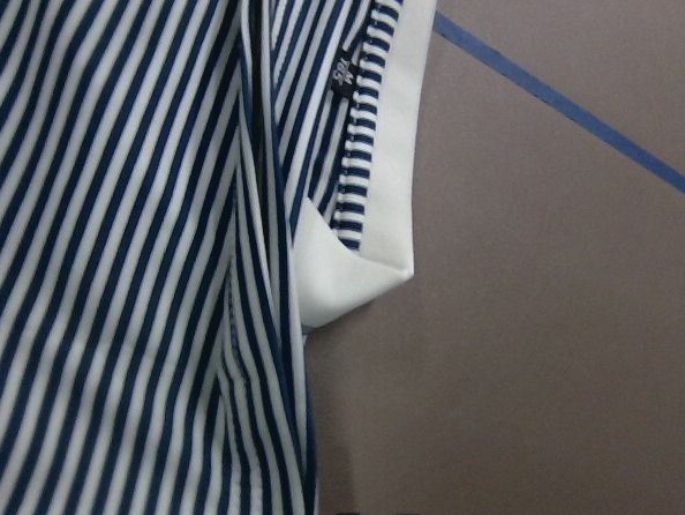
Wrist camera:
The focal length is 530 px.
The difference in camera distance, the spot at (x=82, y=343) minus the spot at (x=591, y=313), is -98 millimeters.
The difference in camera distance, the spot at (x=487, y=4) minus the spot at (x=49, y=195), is 103 millimeters.
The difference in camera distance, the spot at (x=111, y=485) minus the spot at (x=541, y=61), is -118 millimeters.
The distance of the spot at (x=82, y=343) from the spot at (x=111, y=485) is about 39 millimeters.
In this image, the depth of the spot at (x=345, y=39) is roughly 201 millimeters.
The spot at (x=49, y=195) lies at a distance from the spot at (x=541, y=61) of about 224 millimeters.
